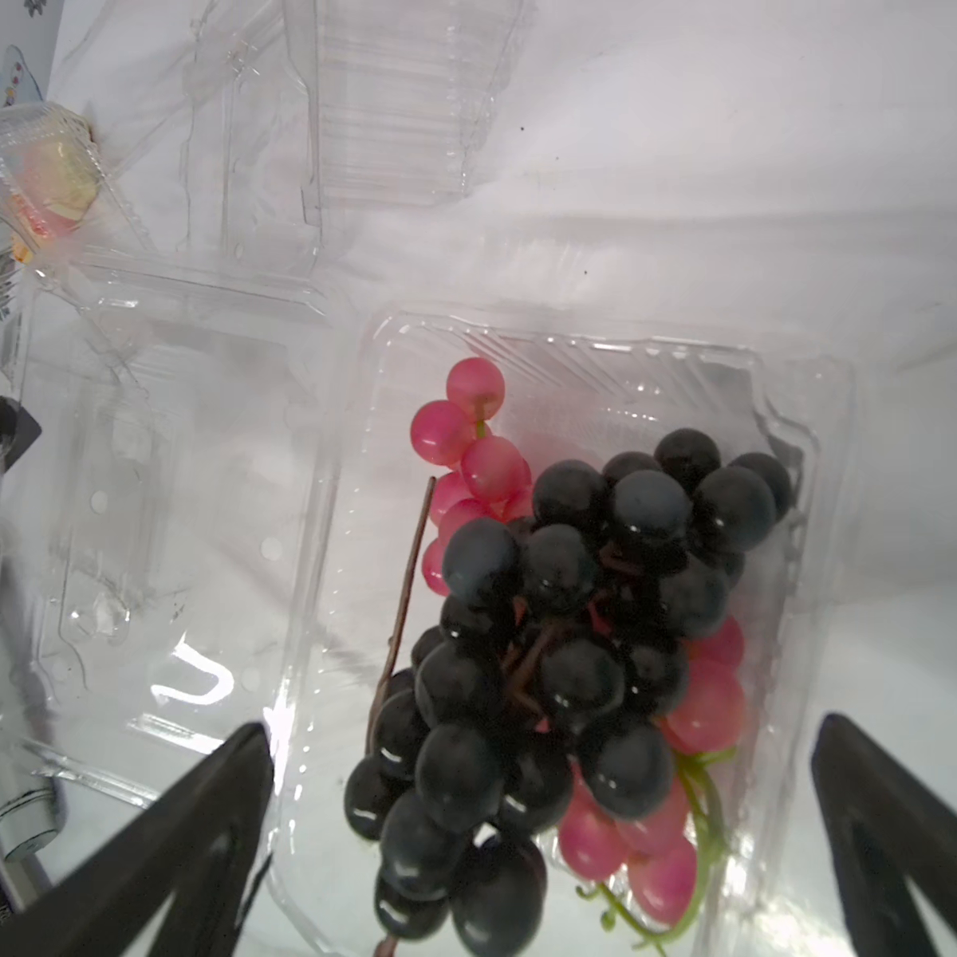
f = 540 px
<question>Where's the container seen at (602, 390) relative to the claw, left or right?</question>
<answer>right</answer>
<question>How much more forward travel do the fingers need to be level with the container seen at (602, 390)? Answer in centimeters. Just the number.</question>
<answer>10.8</answer>
